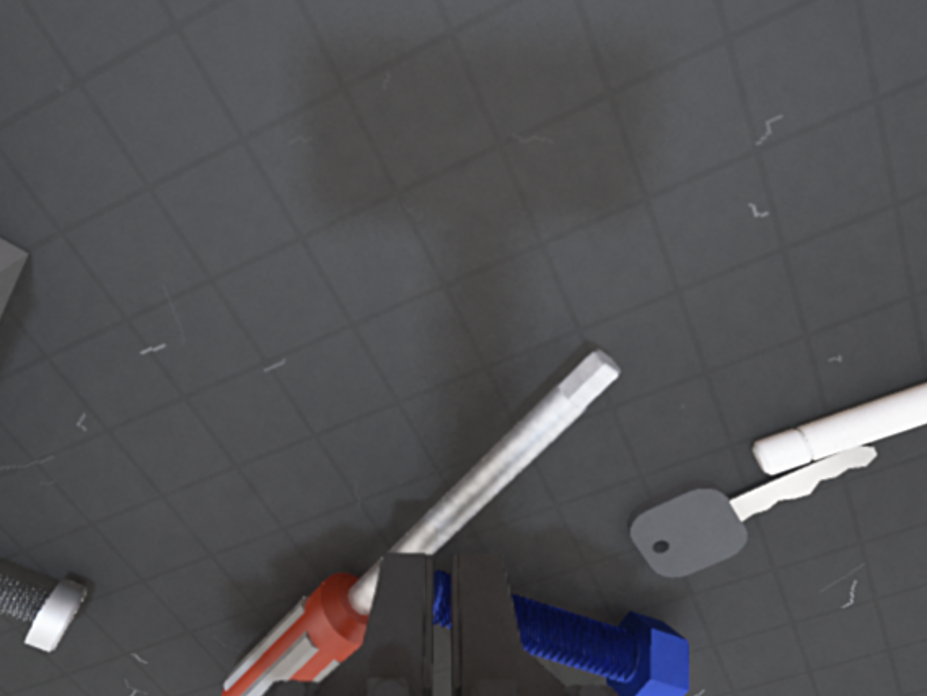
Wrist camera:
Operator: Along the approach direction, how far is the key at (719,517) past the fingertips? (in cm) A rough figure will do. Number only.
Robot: 2
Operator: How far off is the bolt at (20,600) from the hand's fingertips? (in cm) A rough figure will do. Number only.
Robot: 10
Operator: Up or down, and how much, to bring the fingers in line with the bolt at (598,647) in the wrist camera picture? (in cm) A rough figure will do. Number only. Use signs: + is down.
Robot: +3
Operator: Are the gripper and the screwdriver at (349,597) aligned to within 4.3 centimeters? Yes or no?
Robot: yes
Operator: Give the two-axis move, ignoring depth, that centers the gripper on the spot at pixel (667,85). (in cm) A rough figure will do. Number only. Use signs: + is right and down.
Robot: +4, -9
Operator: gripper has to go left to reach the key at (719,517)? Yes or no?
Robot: no
